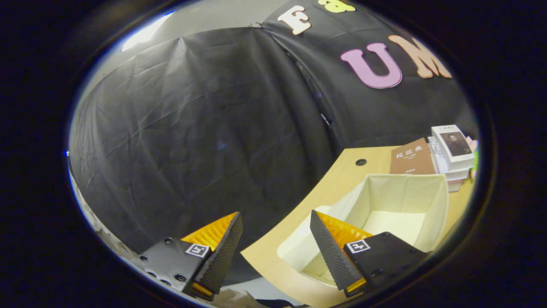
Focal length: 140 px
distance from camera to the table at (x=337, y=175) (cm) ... 59.3
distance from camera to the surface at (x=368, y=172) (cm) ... 48.4
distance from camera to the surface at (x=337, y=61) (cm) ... 53.8
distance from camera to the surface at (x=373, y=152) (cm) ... 56.7
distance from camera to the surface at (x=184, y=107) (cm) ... 48.2
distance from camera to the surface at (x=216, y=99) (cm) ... 54.6
